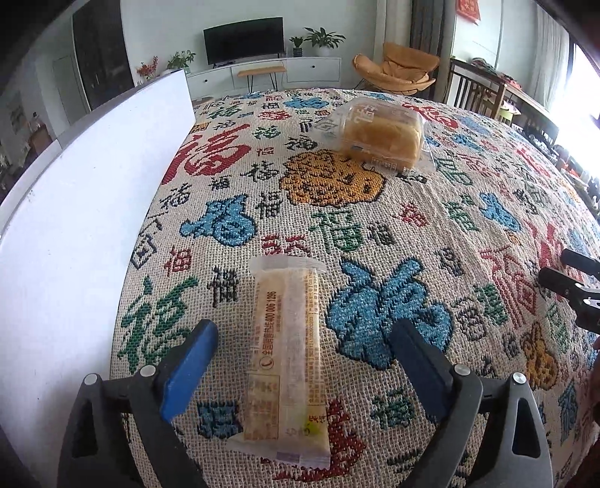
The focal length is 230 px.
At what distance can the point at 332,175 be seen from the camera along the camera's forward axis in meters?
0.192

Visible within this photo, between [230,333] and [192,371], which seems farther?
[230,333]

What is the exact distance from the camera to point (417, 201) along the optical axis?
174mm

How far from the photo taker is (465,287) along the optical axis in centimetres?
12.6

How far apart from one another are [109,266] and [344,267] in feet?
0.518

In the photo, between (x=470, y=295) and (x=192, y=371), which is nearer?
(x=192, y=371)

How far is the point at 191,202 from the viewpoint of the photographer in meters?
0.177

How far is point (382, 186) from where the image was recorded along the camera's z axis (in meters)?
0.182

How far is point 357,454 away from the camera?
7.7 cm

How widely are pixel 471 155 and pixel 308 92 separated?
0.315 m

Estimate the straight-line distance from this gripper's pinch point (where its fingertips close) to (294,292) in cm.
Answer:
2.7

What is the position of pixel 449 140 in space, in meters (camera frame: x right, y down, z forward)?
(0.221, -0.178, 0.263)

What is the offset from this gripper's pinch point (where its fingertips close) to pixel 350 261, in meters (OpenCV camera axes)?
(0.029, -0.033, 0.011)

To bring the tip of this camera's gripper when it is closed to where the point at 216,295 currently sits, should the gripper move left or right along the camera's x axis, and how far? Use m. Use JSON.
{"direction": "left", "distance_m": 0.050}

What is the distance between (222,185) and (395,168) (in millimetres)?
158

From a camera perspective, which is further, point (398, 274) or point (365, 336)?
point (398, 274)

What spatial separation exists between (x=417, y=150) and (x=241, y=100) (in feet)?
1.160

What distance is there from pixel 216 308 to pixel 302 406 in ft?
0.234

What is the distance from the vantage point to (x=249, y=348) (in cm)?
11.1

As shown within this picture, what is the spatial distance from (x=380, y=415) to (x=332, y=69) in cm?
279.3

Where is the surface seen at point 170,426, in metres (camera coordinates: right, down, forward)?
(-0.036, 0.046, 0.043)

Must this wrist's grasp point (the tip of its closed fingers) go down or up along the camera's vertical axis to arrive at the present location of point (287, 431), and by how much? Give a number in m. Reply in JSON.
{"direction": "down", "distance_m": 0.036}

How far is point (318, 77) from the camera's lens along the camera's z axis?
76.62 inches

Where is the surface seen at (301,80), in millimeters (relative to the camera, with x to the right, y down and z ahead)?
(-21, -1912, 1959)

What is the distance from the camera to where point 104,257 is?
0.111 m

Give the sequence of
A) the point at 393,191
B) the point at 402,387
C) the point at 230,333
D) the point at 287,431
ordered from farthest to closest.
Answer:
the point at 393,191 > the point at 230,333 > the point at 402,387 > the point at 287,431

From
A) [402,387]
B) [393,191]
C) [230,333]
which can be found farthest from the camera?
[393,191]
